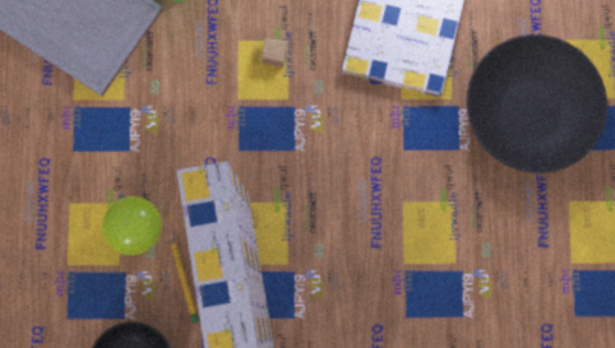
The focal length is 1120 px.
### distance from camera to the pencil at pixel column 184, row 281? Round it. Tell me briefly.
1.5 metres from the camera.

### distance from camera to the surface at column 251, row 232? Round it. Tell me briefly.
1.4 metres from the camera.

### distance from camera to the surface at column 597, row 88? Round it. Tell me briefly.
1.5 metres from the camera.

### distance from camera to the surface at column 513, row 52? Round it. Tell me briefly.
1.5 metres from the camera.

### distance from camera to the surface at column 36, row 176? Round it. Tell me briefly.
1.5 metres from the camera.

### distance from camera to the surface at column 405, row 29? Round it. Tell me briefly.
1.5 metres from the camera.

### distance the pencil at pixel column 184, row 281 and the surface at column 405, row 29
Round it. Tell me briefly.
Somewhere around 0.4 metres.

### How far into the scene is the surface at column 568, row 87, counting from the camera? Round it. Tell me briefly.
That's 1.5 metres.

